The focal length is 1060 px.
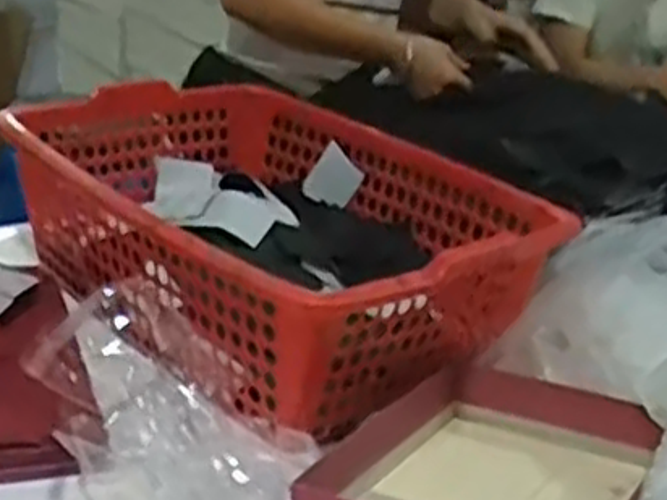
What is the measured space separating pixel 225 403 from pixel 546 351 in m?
0.314

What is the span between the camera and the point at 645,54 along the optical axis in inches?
87.35

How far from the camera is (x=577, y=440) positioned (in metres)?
0.949

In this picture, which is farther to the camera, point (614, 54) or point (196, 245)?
point (614, 54)

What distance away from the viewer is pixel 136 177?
132.8 cm

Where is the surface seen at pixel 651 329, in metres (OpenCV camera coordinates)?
(0.302, 0.075, 1.018)

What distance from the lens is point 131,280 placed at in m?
1.000

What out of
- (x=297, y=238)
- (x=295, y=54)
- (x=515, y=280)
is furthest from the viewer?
(x=295, y=54)

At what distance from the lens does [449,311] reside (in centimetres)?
93.3

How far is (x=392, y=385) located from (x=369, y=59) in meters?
0.665

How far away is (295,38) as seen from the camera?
155.5cm

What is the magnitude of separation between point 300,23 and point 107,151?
38.2 centimetres

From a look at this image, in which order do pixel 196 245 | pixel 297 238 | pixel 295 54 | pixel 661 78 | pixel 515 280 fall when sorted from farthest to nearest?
1. pixel 661 78
2. pixel 295 54
3. pixel 297 238
4. pixel 515 280
5. pixel 196 245

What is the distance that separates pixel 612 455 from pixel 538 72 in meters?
0.744

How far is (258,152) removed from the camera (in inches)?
54.06

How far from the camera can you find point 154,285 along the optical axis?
0.971 metres

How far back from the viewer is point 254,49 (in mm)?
1472

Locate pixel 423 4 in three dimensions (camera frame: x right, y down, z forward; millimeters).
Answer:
(132, -362, 1568)

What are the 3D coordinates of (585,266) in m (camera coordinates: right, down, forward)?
(0.248, 0.016, 1.054)

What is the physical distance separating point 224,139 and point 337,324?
577mm

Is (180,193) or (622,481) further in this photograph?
(180,193)

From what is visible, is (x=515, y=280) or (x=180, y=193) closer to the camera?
(x=515, y=280)

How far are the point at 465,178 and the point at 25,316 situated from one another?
1.560ft
